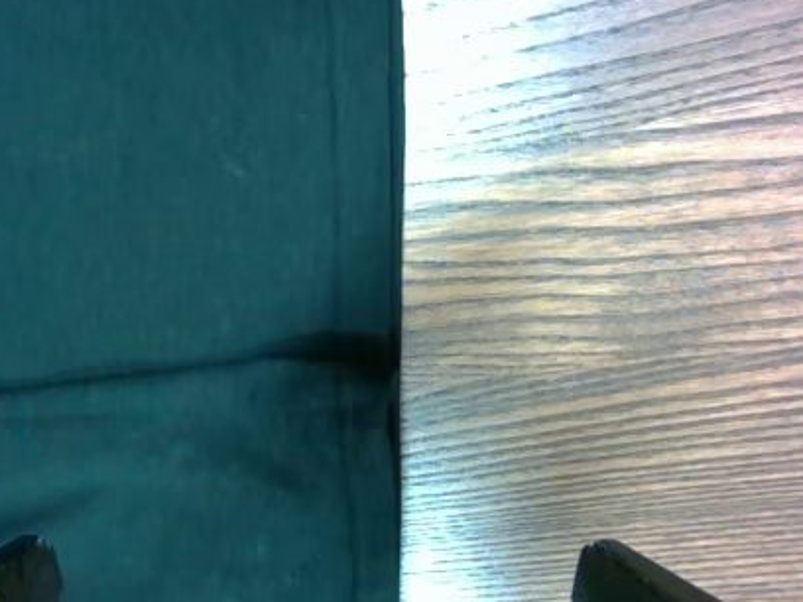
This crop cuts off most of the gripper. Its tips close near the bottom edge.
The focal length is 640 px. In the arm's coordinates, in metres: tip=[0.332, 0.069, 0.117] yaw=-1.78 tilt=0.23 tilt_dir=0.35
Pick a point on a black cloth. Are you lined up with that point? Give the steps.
Black cloth: pixel (48, 187)
Where the gripper would land: (363, 357)
Gap right in the picture ≈ -0.107 m
Gap up in the picture ≈ 0.056 m
Picture right, in the arm's axes = (cos(yaw), sin(yaw)) = (cos(-1.78), sin(-1.78)) = (-0.208, -0.978)
Picture up, in the arm's axes = (-sin(yaw), cos(yaw)) = (0.978, -0.208)
Move = gap right × picture right + gap up × picture up = -0.107 × (-0.208, -0.978) + 0.056 × (0.978, -0.208) = (0.077, 0.093) m
New position = tip + move = (0.332, 0.069) + (0.077, 0.093) = (0.409, 0.162) m
Length of the move = √(0.077² + 0.093²) = 0.121 m
Lined up (within 0.02 m)? 0.121 ≥ 0.02, so no
